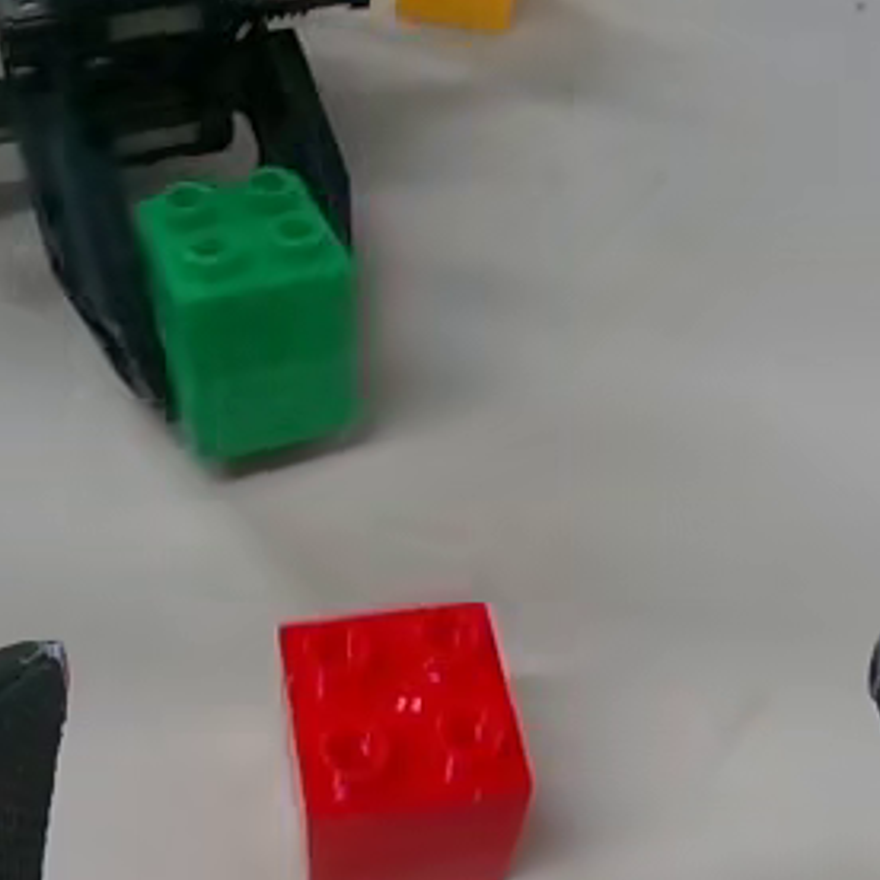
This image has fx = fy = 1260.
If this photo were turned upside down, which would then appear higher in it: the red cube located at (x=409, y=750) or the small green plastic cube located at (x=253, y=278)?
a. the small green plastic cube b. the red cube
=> b
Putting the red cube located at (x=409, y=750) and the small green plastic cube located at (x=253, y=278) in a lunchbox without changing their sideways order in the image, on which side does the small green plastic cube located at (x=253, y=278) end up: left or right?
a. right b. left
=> b
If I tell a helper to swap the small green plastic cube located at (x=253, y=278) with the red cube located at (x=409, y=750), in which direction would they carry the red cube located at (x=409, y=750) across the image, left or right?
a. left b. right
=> a
